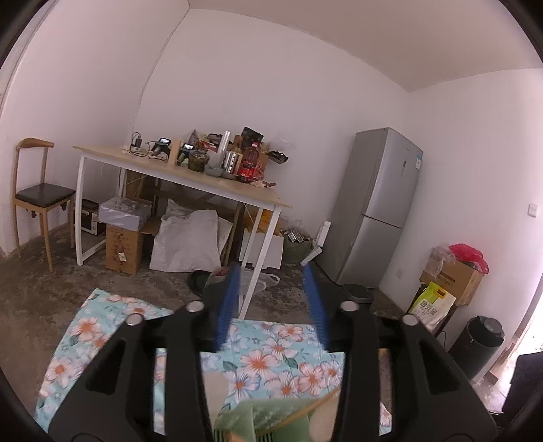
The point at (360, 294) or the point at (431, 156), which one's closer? point at (360, 294)
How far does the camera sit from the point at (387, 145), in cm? 164
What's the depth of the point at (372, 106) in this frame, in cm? 217
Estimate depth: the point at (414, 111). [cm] 205
